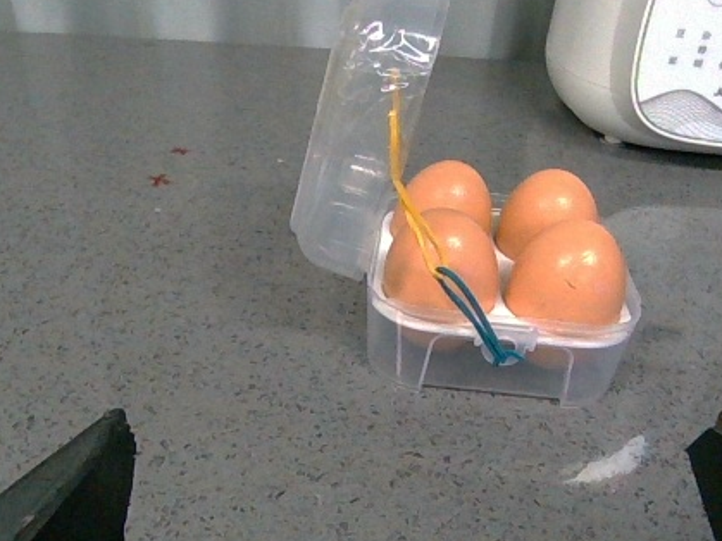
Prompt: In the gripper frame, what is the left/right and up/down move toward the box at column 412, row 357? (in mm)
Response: Shift 13 millimetres right and 78 millimetres down.

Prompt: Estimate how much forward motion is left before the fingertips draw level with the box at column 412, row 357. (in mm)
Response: 129 millimetres ahead.

